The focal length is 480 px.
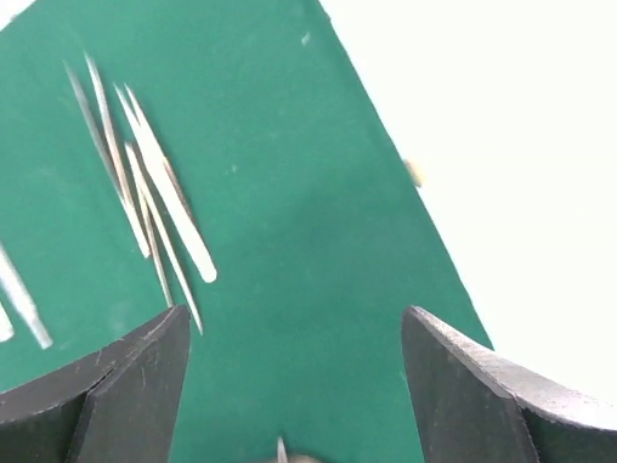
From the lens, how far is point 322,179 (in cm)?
29.0

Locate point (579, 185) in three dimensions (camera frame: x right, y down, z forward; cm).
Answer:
(14.9, -2.5, 26.6)

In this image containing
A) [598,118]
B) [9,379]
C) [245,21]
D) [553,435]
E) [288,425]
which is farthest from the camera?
[9,379]

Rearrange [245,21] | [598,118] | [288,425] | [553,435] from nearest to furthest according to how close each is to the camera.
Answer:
[553,435]
[598,118]
[245,21]
[288,425]

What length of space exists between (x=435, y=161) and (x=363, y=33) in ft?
0.27

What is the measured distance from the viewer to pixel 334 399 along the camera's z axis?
312mm

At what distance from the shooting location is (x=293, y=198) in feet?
0.97

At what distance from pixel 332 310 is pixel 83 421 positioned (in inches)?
9.25

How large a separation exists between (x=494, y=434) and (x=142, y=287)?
0.944 ft

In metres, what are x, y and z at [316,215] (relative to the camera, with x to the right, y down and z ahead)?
(0.005, -0.009, 0.294)

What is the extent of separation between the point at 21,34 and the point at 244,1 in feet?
0.50

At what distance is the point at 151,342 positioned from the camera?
0.355 ft

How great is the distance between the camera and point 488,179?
27.4 centimetres

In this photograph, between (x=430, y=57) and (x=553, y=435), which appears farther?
(x=430, y=57)

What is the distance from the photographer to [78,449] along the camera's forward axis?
71 mm

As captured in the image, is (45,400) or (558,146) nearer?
(45,400)

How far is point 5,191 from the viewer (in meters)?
0.33

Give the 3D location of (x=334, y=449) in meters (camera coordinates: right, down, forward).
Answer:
(0.018, 0.149, 0.318)

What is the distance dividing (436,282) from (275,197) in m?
0.11

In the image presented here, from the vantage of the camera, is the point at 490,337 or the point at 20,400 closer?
the point at 20,400

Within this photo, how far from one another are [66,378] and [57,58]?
0.942 ft

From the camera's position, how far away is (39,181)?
0.33 m

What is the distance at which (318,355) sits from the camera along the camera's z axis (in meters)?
0.31
